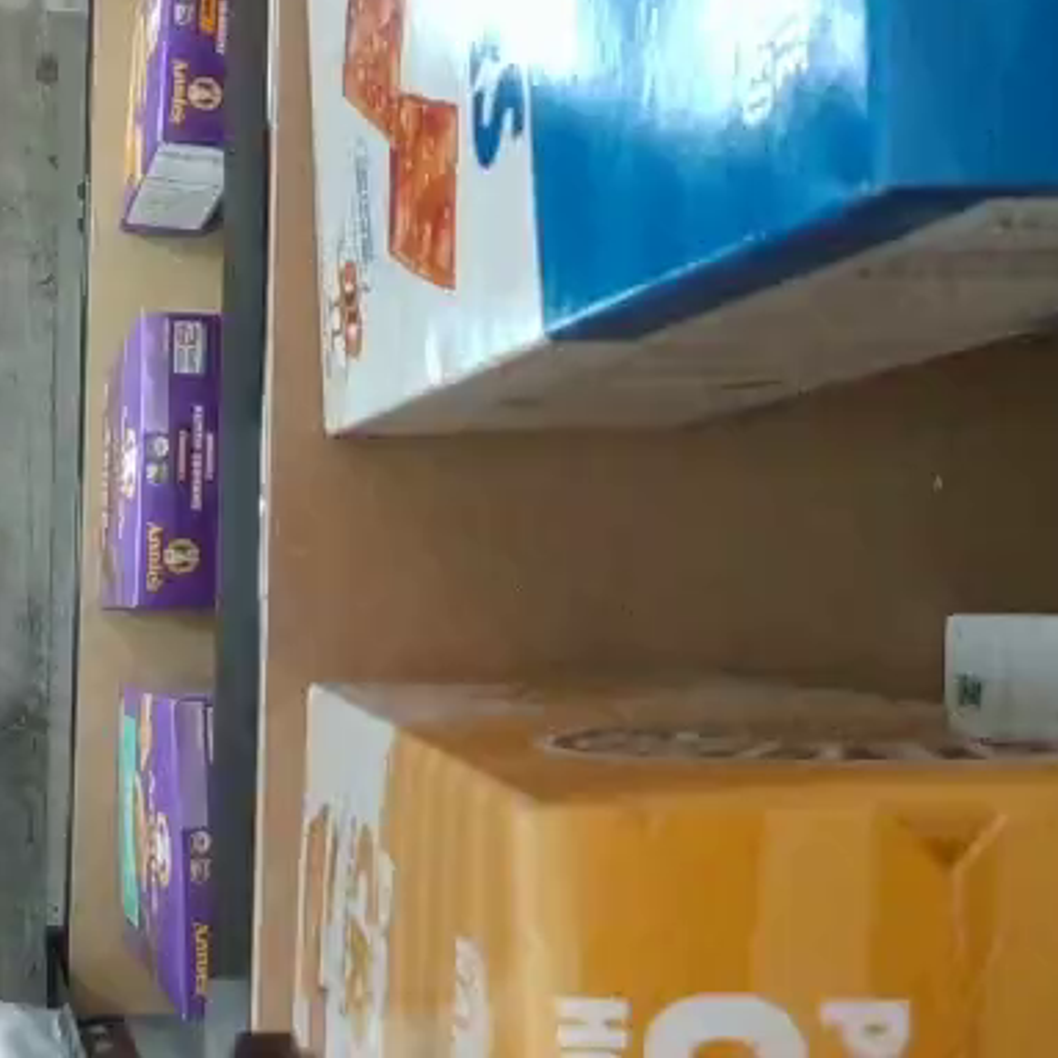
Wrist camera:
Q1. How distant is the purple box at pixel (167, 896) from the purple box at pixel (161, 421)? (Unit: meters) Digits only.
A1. 0.220

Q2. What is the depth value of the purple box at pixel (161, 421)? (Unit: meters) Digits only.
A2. 0.769

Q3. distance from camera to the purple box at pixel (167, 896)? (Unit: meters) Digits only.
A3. 0.775

